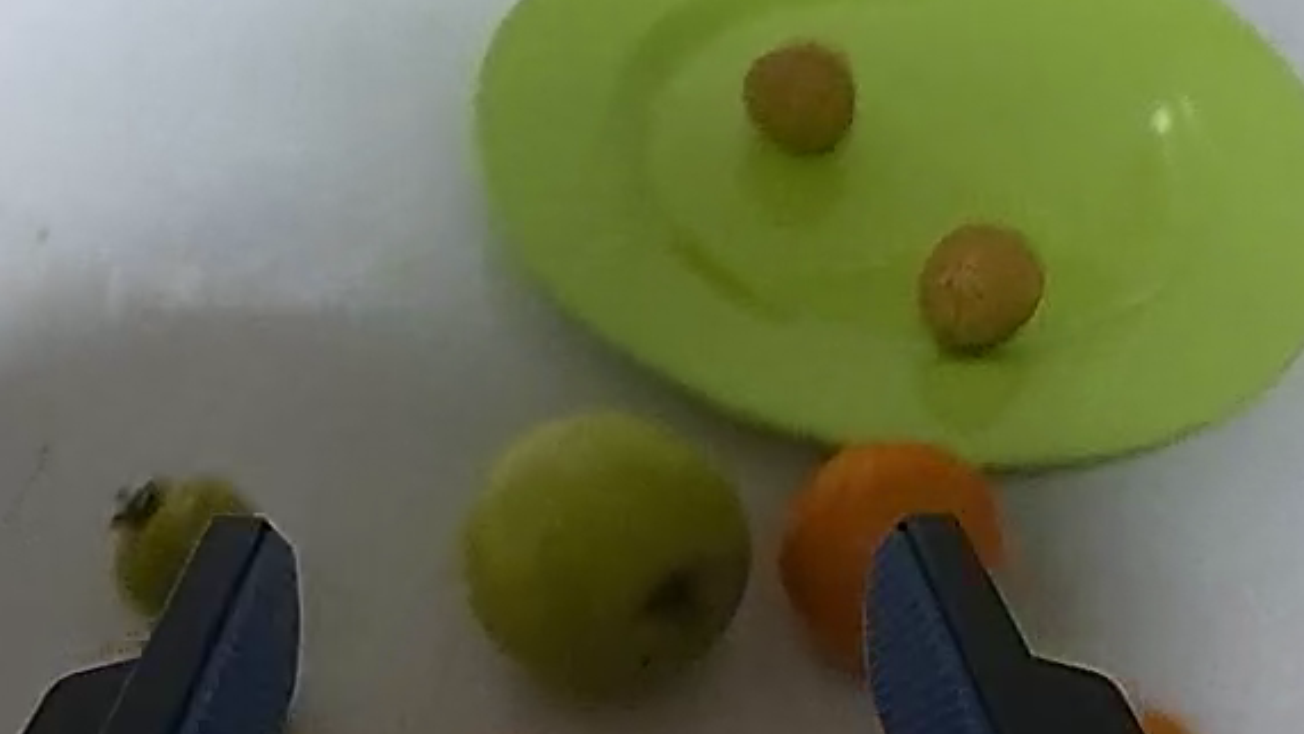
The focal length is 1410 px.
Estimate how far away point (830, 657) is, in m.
0.245
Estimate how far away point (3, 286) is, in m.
0.321
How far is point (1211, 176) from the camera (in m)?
0.333
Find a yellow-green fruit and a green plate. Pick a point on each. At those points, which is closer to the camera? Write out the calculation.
Yellow-green fruit: pixel (605, 548), depth ~ 21.8 cm
Green plate: pixel (1061, 85), depth ~ 37.1 cm
Depths: 21.8 < 37.1
Closer to the camera: yellow-green fruit
